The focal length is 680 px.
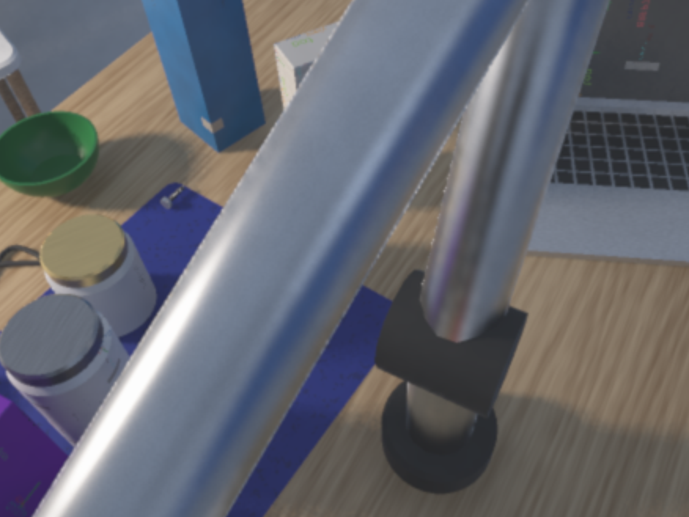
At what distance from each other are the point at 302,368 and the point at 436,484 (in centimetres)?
33.0

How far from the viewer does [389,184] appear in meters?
0.21

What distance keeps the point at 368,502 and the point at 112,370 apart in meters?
0.21

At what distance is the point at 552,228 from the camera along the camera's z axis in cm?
65.2

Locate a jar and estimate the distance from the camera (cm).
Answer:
[99,269], 54.7 cm

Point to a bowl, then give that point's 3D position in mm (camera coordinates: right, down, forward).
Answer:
(46, 154), at (-325, -113, 750)

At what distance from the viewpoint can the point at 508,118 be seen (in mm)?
310

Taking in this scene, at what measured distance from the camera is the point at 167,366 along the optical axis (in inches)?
7.92

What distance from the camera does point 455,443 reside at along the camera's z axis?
1.618 feet

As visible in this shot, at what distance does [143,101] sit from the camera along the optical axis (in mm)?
807

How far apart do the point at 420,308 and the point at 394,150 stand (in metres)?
0.20

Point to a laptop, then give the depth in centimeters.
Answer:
[686,106], 73.6 centimeters

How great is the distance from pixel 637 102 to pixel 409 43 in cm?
63.1

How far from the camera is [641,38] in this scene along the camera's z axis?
701 mm

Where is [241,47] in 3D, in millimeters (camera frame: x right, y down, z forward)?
(-104, -212, 679)

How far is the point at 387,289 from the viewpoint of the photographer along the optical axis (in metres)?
0.64

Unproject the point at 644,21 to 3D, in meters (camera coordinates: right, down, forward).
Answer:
(0.314, -0.249, 0.691)
